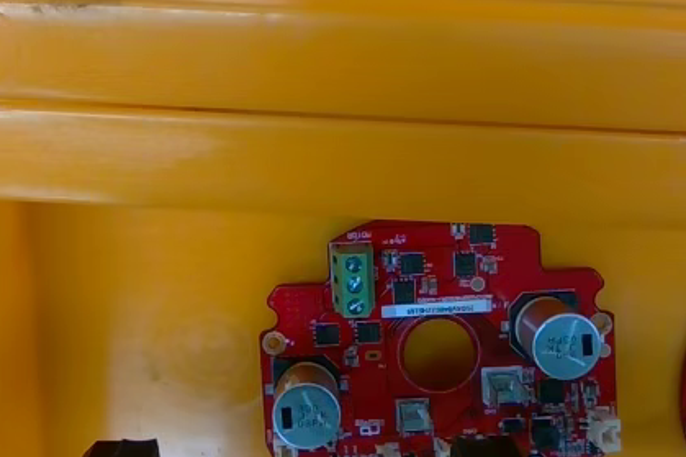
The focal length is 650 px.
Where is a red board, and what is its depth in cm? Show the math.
Location: (362, 375)
Opposite edges: (262, 396), (617, 375)
Span in pixels = sqrt((617 - 262)**2 + (396 - 375)**2) = 356 px
Actual span ~ 9.2 cm
Depth = focal length * actual span / span in pixels = 650 * 9.2 / 356 = 16.8 cm
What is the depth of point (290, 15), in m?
0.09
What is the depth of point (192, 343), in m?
0.17
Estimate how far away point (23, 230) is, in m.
0.17
